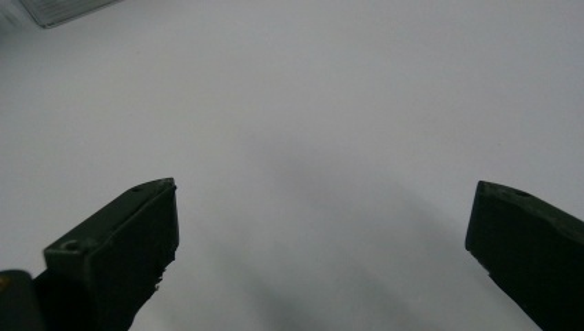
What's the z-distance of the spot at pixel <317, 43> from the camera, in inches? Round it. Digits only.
9
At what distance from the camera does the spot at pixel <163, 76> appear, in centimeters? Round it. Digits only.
22
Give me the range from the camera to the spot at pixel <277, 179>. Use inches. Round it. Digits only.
6
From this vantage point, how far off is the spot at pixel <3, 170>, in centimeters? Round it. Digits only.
17
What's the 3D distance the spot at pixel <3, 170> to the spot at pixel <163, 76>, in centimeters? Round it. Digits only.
11
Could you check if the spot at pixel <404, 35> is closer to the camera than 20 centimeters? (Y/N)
N
